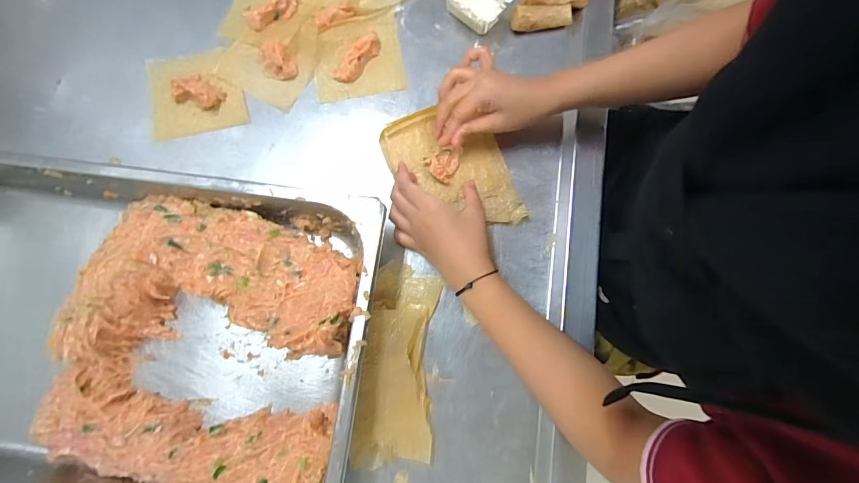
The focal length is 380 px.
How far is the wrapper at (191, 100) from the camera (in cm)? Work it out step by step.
Endpoints: (151, 107), (243, 91)
Physical size ~ 11.6 cm
Size in pixels = sqrt((243 - 151)**2 + (107 - 91)**2) = 93 px
Depth = focal length * physical size / size in pixels = 380 * 11.6 / 93 = 47.4 cm
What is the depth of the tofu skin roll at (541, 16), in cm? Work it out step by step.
Endpoints: (510, 18), (572, 18)
Physical size ~ 8.1 cm
Size in pixels = 572 - 510 = 62 px
Depth = focal length * physical size / size in pixels = 380 * 8.1 / 62 = 49.6 cm
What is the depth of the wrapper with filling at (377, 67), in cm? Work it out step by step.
Endpoints: (314, 77), (404, 61)
Physical size ~ 11.7 cm
Size in pixels = sqrt((404 - 314)**2 + (77 - 61)**2) = 91 px
Depth = focal length * physical size / size in pixels = 380 * 11.7 / 91 = 48.9 cm
